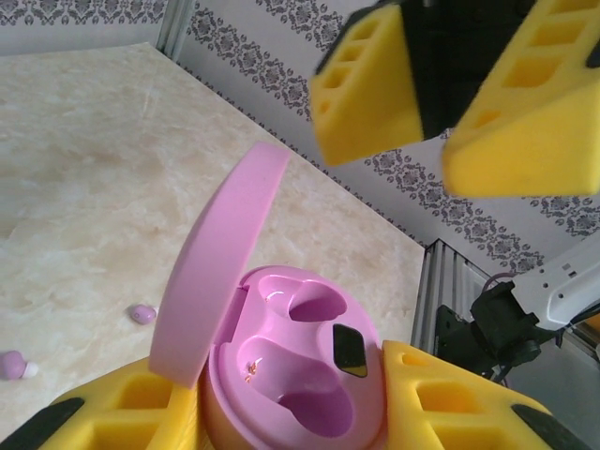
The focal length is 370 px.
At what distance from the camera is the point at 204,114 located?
0.669 meters

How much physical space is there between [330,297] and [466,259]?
772 mm

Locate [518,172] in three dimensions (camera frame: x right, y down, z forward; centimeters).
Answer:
(5.7, -1.4, 9.2)

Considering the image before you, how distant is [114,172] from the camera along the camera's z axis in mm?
467

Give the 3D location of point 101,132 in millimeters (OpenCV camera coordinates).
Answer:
(-265, -132, 505)

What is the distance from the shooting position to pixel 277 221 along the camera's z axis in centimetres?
56.0

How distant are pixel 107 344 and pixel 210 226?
0.321 meters

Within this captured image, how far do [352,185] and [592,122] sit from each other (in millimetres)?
732

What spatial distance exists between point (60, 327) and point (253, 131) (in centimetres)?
50.1

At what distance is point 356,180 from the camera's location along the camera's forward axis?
2.624ft

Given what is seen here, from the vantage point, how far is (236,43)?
0.760 m

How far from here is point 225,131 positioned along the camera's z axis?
2.186 feet

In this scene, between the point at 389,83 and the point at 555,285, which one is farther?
the point at 555,285

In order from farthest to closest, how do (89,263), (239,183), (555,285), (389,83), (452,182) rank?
1. (555,285)
2. (89,263)
3. (389,83)
4. (452,182)
5. (239,183)

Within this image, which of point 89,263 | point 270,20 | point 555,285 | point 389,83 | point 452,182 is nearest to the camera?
point 452,182

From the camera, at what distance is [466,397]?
6.7 cm

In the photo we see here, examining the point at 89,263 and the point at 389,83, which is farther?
the point at 89,263

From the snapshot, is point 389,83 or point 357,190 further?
point 357,190

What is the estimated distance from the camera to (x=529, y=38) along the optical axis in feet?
0.306

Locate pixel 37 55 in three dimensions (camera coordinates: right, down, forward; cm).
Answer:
(-38.5, -25.8, 54.7)

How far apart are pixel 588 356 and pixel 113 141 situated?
976 mm

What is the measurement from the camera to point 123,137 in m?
0.519

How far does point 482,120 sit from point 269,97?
2.448 ft
